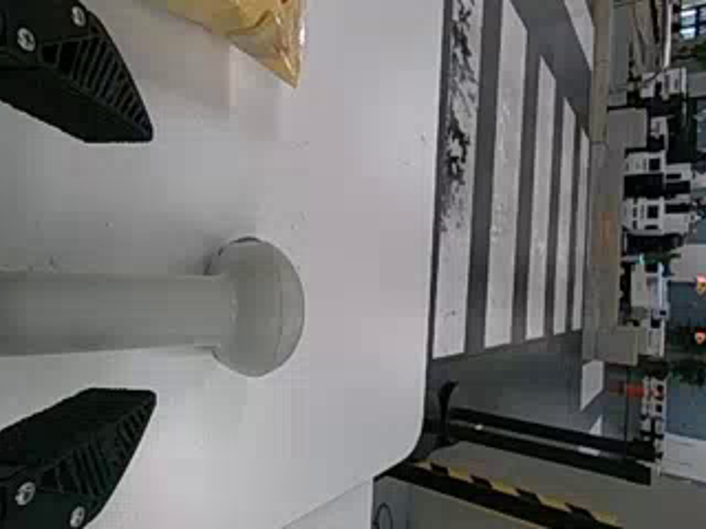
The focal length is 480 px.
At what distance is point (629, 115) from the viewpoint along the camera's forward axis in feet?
18.956

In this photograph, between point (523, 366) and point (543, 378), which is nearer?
point (523, 366)

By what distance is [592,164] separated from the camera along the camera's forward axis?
5942 mm

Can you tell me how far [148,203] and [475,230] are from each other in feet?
8.702

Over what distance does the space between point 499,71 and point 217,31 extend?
3.135 metres

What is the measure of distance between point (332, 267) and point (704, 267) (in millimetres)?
13850

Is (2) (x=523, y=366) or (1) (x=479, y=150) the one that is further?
(2) (x=523, y=366)

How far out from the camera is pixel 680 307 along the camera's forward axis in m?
11.791

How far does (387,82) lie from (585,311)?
611.6 cm

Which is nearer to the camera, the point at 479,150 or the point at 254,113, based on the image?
the point at 254,113

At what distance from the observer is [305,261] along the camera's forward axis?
13.55 inches

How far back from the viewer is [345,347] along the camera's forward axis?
0.389 meters

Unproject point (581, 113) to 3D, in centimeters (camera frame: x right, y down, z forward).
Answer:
(246.5, -164.2, 531.3)

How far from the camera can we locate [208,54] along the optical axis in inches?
10.53

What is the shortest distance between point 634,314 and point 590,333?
3.149 metres

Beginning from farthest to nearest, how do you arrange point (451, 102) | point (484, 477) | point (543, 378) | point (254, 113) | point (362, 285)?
point (543, 378) > point (451, 102) > point (484, 477) > point (362, 285) > point (254, 113)

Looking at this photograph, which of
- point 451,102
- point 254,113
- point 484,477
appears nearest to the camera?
point 254,113

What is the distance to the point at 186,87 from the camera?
256mm

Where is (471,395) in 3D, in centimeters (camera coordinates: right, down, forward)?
(67.1, 75.4, 279.1)

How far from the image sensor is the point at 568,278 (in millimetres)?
5004

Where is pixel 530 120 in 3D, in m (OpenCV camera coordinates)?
(1.321, -1.083, 3.651)

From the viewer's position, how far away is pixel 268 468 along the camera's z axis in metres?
0.320

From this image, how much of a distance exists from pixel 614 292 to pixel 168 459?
7.387 meters
